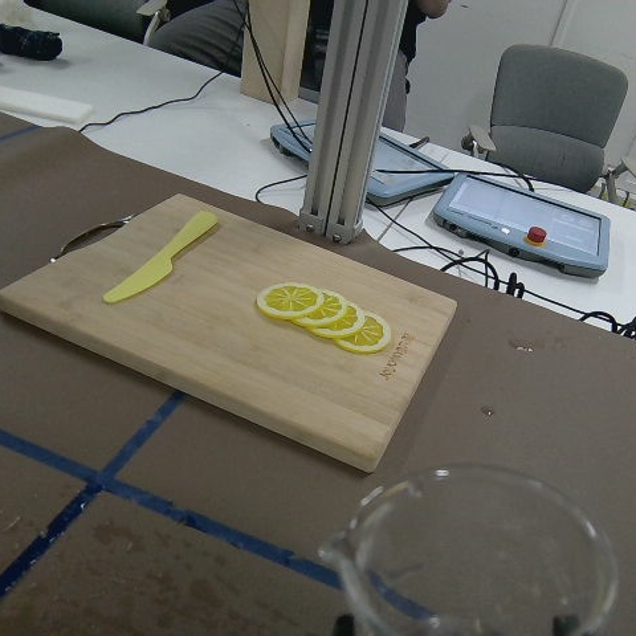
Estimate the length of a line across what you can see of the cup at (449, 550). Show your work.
True size ≈ 20.6 cm
Endpoints: (319, 550), (610, 550)
Size in the image = 610 − 319 = 291 px
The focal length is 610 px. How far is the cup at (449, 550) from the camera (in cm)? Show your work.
Distance = focal length × true size / size in the image = 610 × 20.6 / 291 = 43.2 cm
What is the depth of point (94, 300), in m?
0.50
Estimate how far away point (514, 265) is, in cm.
97.3
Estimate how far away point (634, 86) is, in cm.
230.6
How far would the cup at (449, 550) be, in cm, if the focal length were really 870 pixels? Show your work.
Distance = focal length × true size / size in the image = 870 × 20.6 / 291 = 61.6 cm
